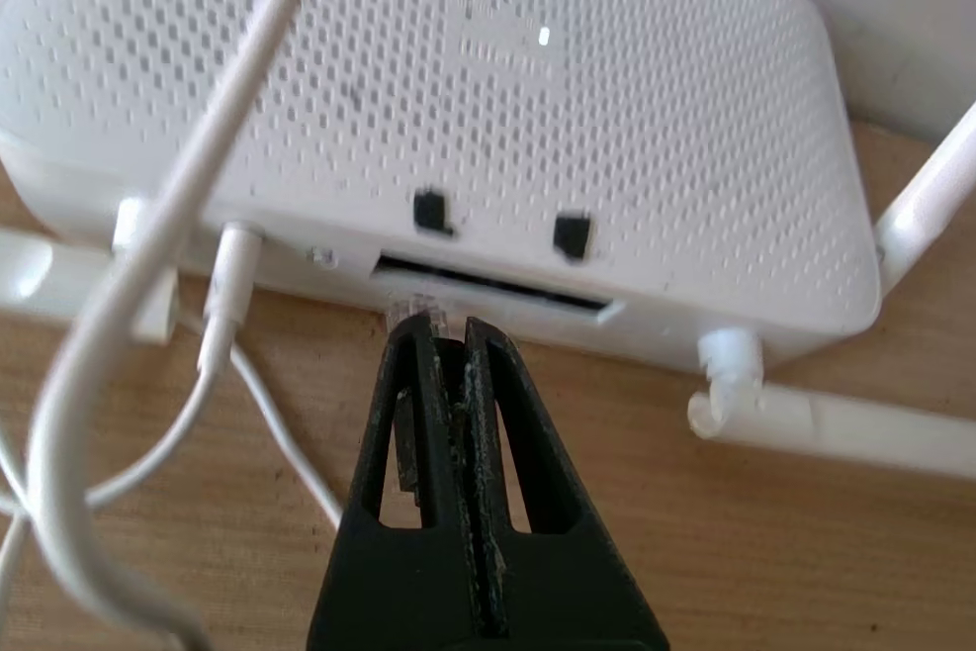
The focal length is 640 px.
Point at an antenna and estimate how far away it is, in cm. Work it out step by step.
Position in the image: (917, 219)
Edge pixels: (934, 152), (975, 185)
Span in pixels = sqrt((975 - 934)^2 + (185 - 152)^2) = 53 px
True span: about 1.2 cm
Distance from the camera = focal length * true span / span in pixels = 640 * 1.2 / 53 = 14.5 cm
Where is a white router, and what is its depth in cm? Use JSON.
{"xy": [565, 164], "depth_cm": 13.7}
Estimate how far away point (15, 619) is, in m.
0.118
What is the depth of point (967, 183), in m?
0.153
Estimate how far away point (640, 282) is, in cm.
13.3
